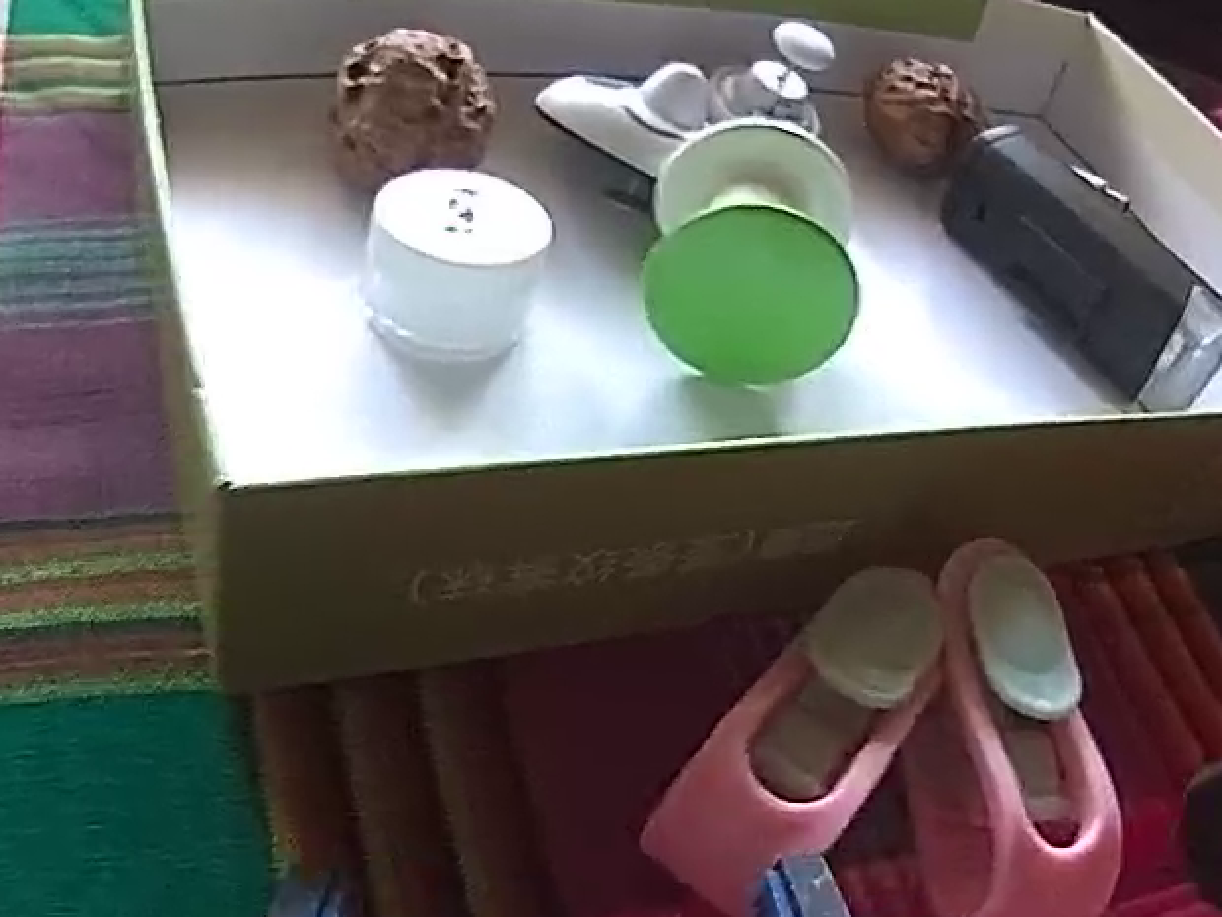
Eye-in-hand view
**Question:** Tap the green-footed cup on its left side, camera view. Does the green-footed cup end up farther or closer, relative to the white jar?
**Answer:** farther

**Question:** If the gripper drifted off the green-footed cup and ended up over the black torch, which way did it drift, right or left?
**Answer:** right

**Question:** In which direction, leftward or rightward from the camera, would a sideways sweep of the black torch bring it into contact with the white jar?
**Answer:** leftward

